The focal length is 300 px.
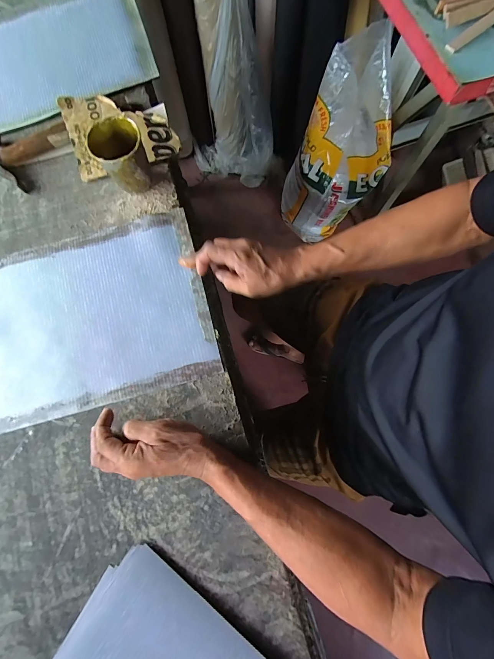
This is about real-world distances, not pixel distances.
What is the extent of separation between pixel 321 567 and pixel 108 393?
313 mm

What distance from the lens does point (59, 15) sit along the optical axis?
530 mm

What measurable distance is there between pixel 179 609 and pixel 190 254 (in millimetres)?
432

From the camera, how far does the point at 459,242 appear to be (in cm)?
36.9

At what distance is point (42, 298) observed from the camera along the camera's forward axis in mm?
430

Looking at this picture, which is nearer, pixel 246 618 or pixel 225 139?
pixel 246 618

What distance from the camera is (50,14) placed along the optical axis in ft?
1.745

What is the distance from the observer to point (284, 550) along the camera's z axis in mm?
299

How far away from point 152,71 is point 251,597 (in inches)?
30.57

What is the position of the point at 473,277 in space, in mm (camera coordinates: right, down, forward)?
(208, -47, 275)

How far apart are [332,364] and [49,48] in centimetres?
73.9

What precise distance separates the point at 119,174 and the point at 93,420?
330 mm

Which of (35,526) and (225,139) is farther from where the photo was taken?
(225,139)

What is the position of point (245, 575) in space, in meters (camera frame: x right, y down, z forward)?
(-0.002, 0.287, 0.351)

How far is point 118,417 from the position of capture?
393 mm

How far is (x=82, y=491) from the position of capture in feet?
1.239

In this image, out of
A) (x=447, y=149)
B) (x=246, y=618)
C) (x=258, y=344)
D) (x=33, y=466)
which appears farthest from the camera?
(x=447, y=149)

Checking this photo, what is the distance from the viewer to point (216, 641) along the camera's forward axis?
321 millimetres

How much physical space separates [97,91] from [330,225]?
91.7cm

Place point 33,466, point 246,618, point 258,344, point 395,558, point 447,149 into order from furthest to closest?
1. point 447,149
2. point 258,344
3. point 33,466
4. point 246,618
5. point 395,558

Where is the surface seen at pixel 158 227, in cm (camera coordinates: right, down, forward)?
(-13.0, -15.1, 44.5)

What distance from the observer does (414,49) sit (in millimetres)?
603

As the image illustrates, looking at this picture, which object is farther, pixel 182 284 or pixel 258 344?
pixel 258 344
